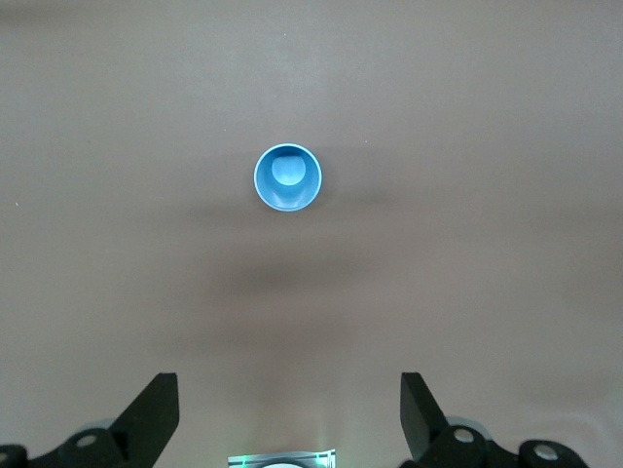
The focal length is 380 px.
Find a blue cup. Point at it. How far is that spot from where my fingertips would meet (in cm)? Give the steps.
Where the fingertips would meet: pixel (290, 381), depth: about 16.4 cm
Blue cup: pixel (288, 175), depth: about 52.8 cm
Forward = object depth - fingertip depth = 52.8 - 16.4 = 36.4 cm
Right of the fingertips: about -2.6 cm
Down from the fingertips: about -15.0 cm
Total distance = sqrt(forward^2 + right^2 + down^2) = sqrt(36.4^2 + (-2.6)^2 + (-15.0)^2) = 39.5 cm
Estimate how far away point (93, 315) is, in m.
0.57
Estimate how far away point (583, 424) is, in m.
0.70
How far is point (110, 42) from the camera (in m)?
0.47
